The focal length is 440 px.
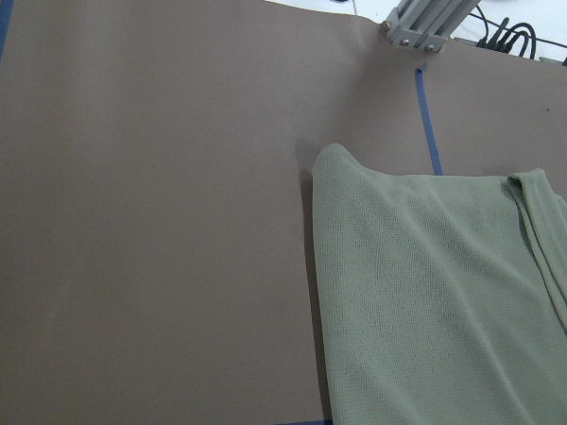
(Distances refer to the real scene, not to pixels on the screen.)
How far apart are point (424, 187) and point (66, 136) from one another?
31.8 centimetres

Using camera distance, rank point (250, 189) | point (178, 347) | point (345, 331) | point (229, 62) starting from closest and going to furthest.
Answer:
point (178, 347)
point (345, 331)
point (250, 189)
point (229, 62)

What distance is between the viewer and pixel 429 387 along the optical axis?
13.66 inches

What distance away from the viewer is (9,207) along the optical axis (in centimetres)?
30.0

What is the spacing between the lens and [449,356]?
0.363 metres

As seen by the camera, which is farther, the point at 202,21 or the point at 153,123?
the point at 202,21

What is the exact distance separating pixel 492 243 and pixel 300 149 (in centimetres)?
20.8

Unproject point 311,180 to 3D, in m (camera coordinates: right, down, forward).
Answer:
(0.025, -0.028, 0.392)

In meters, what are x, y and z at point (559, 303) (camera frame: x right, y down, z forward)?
(0.263, 0.087, 0.421)

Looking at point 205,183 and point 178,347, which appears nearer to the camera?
point 178,347

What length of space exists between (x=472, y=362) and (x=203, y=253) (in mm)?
240

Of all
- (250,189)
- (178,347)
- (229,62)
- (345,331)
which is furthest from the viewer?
(229,62)

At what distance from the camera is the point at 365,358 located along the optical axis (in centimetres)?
33.9

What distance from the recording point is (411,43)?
49.1 cm

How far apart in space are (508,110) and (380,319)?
31.9cm

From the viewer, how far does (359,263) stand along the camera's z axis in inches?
14.59

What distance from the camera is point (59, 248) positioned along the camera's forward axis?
30.1 cm

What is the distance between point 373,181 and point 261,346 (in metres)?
0.180

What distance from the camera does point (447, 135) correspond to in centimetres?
46.7

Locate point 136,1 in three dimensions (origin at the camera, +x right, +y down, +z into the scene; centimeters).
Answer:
(-13.6, -19.5, 40.3)

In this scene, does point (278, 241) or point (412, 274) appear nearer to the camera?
point (278, 241)

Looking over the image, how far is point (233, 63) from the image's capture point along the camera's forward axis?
1.349 feet

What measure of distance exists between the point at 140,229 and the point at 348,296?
6.70 inches
